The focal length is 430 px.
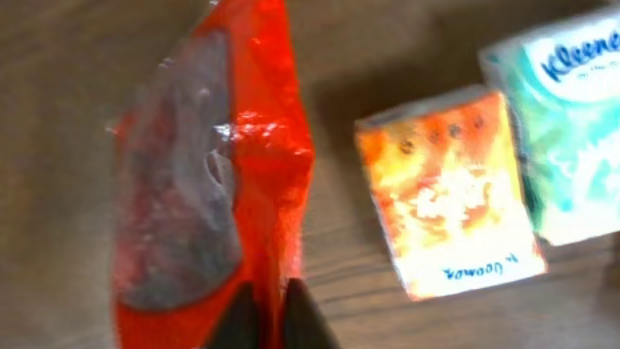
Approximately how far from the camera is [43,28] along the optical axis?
0.181 meters

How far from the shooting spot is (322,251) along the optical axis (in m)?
0.207

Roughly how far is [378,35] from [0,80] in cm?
17.4

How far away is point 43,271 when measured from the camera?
0.729ft

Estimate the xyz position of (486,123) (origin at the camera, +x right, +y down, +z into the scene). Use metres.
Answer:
(0.060, -0.018, 0.152)

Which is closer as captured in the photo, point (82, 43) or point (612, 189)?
point (612, 189)

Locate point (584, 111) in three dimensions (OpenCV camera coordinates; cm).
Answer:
(8.8, -2.1, 14.5)

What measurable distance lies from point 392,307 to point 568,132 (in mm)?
112

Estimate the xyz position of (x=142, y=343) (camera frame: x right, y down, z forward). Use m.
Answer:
(-0.063, 0.063, 0.159)

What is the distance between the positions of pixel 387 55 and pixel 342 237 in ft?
0.277

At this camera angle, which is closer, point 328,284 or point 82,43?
point 82,43

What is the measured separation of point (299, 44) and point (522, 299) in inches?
6.03

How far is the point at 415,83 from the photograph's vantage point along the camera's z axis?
18.0 cm

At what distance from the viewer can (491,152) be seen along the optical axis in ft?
0.506

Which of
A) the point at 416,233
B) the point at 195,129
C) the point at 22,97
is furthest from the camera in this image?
the point at 22,97

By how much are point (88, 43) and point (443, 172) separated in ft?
0.519

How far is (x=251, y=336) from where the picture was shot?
73 mm

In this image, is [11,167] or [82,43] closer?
[82,43]

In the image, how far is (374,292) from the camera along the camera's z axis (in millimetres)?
213

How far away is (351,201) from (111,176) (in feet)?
0.377

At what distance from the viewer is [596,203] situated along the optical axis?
0.506 feet

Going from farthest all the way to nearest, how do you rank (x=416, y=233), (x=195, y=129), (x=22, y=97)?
(x=22, y=97)
(x=416, y=233)
(x=195, y=129)

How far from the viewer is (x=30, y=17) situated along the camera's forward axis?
18.0 cm
